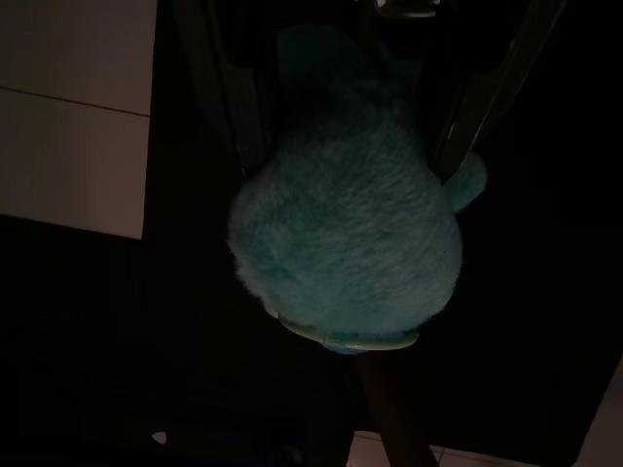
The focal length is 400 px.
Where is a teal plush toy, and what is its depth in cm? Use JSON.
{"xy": [345, 237], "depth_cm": 7.7}
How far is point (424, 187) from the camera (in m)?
0.082
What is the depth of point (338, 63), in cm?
8.8
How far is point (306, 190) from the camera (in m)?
0.079
